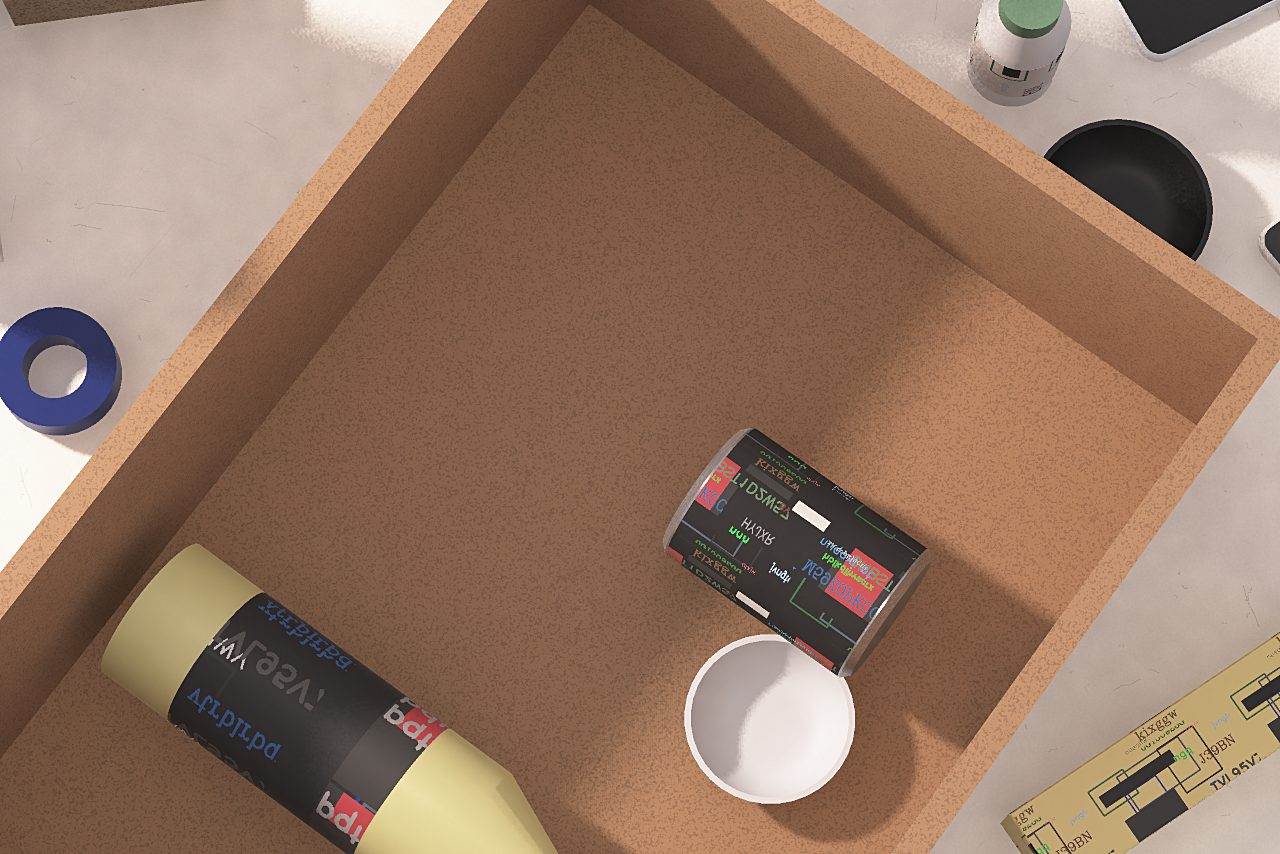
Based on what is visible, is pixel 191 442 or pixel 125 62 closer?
pixel 191 442

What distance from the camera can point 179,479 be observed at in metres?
1.61

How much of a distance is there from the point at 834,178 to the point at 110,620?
0.42 m

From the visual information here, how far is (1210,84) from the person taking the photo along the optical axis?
5.670 feet

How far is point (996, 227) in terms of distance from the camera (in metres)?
1.62

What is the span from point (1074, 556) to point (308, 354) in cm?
38.9

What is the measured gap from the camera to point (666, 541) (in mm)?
1613

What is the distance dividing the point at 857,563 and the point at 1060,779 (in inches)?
5.66

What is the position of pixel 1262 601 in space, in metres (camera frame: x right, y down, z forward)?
(0.305, 0.085, 1.666)

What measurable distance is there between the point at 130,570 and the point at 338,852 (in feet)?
0.55

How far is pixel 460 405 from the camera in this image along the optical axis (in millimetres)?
1684

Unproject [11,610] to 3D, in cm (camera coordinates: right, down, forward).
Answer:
(-27.6, 8.1, 149.6)

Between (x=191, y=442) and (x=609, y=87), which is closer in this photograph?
(x=191, y=442)

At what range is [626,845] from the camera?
163.4cm

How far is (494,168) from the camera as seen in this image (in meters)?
1.71

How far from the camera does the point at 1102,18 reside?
1.74m

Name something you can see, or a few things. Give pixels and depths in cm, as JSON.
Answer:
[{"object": "can", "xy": [796, 551], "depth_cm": 158.5}]
